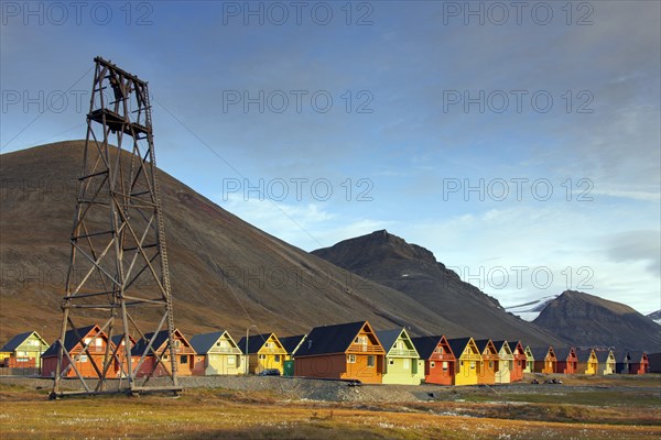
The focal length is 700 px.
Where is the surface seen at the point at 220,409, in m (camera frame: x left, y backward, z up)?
(7.08, -45.22, -12.27)

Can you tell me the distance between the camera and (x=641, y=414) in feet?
176

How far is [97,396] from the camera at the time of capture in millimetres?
51688

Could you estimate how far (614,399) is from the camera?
72.7 m

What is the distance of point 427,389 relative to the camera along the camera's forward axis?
77.2 m

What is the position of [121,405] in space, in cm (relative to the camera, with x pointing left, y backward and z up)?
(1376, -4616, -1224)

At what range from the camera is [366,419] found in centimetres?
3919

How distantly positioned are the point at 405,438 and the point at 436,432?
3454 millimetres

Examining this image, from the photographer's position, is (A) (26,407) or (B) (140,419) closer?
(B) (140,419)

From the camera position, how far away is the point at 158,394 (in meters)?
54.9

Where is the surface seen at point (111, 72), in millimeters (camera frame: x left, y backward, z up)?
(17655, -56531, 11963)

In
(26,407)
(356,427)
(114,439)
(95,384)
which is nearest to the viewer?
(114,439)

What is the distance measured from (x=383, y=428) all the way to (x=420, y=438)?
2710mm

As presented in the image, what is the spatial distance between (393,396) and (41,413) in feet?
119

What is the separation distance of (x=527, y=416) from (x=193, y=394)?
26693 mm

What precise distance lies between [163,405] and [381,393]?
85.7 feet

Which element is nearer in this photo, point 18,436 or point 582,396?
point 18,436

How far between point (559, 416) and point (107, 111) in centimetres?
4178

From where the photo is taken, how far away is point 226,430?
99.4ft

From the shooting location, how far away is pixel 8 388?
203 feet

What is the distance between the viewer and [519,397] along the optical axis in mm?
74125

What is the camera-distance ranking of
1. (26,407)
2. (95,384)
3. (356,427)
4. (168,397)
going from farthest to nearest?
(95,384), (168,397), (26,407), (356,427)
